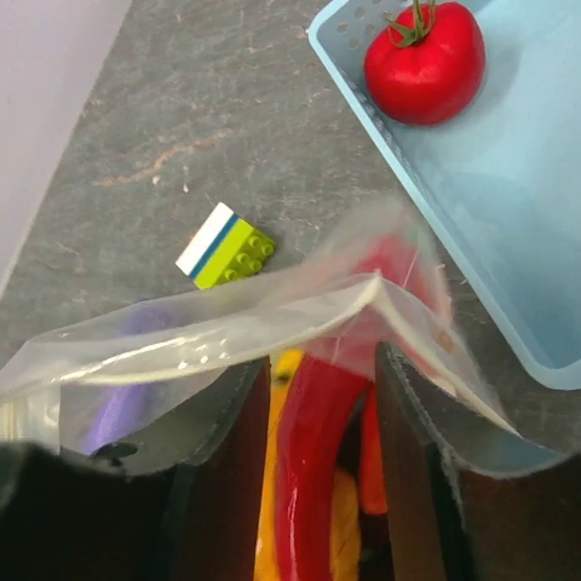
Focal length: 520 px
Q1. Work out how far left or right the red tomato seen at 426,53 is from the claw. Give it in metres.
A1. 0.064 to the right

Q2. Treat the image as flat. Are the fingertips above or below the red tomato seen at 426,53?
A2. below

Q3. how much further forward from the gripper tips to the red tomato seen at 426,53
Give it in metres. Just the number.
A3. 0.246

